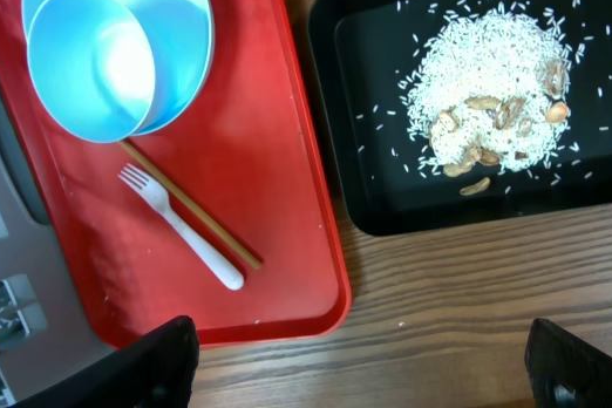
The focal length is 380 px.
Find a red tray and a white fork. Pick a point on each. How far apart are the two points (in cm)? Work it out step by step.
Red tray: at (236, 151), depth: about 34.7 cm
White fork: at (134, 177), depth: about 37.0 cm
Difference in the image plane: about 11.0 cm
Depth difference = 37.0 - 34.7 = 2.3 cm
Distance = sqrt(difference in the image plane^2 + depth difference^2) = sqrt(11.0^2 + 2.3^2) = 11.2 cm
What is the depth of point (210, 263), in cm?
36.8
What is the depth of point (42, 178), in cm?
38.2
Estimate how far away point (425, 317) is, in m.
0.351
